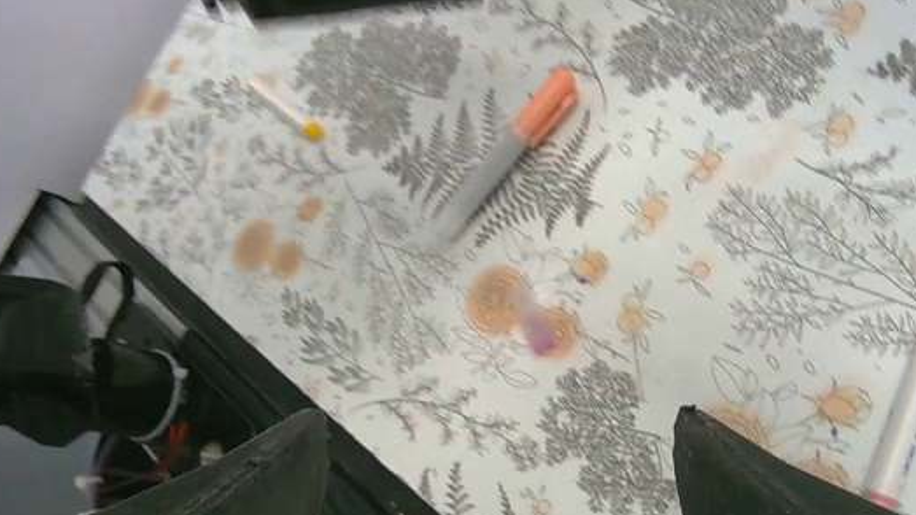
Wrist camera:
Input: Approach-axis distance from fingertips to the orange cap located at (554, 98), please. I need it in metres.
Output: 0.265 metres
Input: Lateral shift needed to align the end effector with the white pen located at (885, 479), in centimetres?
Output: Right by 14.9 centimetres
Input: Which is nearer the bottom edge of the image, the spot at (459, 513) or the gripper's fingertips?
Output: The spot at (459, 513)
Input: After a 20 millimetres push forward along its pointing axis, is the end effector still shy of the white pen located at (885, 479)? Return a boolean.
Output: True
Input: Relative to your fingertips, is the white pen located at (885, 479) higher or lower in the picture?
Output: Lower
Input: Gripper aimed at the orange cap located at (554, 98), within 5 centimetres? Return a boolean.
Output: False
